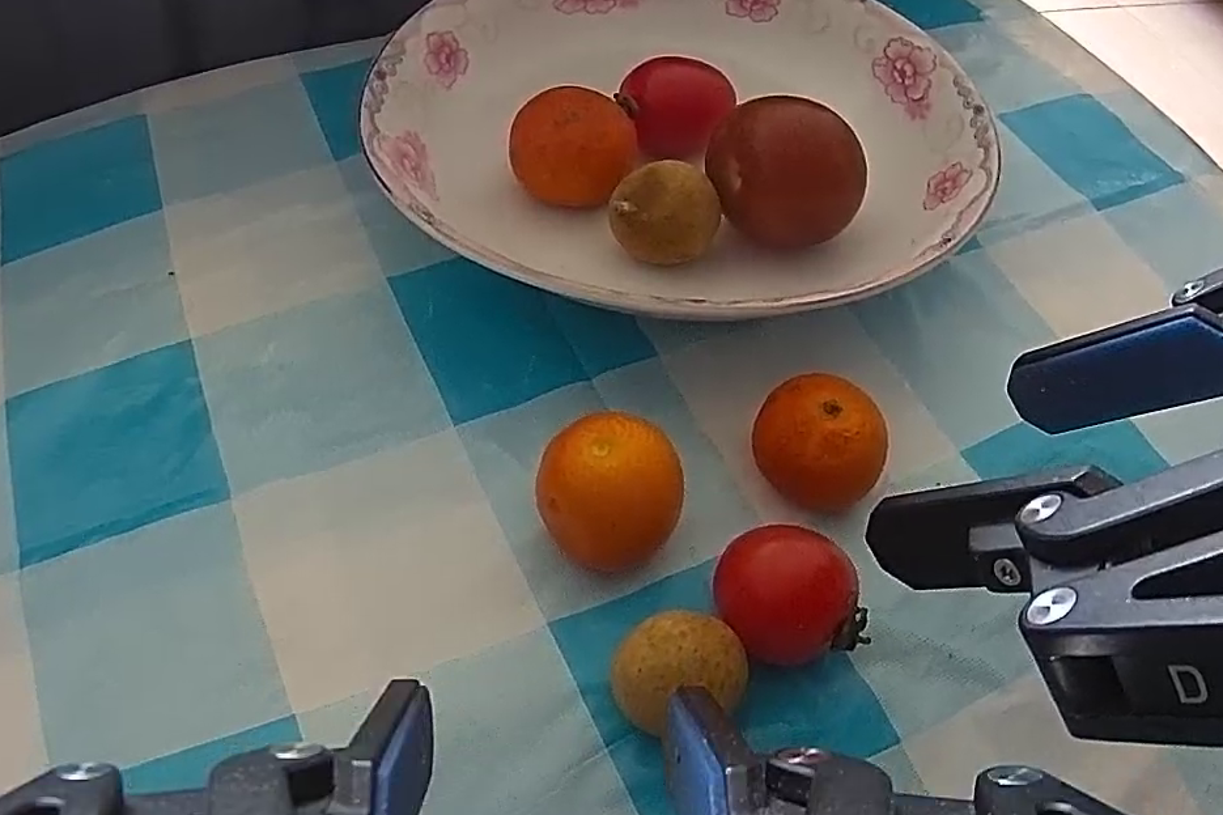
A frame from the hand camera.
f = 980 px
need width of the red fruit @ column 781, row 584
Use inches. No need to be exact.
~1 in

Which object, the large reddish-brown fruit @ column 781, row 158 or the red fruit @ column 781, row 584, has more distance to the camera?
The large reddish-brown fruit

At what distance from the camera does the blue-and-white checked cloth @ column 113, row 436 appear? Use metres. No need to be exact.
~0.23 m

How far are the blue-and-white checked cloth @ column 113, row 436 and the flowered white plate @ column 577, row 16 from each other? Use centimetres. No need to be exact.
~21 cm

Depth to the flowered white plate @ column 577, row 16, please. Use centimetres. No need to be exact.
~31 cm

